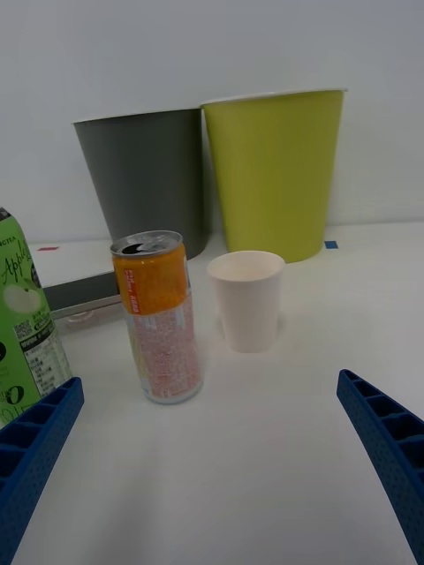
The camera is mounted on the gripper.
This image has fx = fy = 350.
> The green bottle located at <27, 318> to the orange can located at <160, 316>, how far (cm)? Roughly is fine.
9
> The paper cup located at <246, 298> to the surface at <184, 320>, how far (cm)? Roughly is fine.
7
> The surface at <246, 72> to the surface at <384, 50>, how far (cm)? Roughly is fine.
21
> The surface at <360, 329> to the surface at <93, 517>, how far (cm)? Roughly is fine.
28
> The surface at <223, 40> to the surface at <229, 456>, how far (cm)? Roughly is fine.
60
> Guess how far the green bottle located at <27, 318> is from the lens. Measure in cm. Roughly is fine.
24
